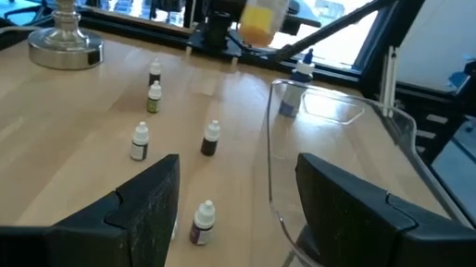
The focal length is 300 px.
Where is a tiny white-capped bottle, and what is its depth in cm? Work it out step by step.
Pixel: (139, 149)
Opposite edges: (138, 160), (142, 121)
Size in the image = √((142 - 138)² + (160 - 121)²) = 39 px
True size ≈ 4.8 cm
Depth = focal length × true size / size in the image = 300 × 4.8 / 39 = 36.9 cm
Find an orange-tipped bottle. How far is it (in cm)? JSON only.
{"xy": [267, 6], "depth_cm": 26.2}
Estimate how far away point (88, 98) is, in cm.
45.1
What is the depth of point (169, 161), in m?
0.098
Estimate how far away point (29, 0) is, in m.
3.538
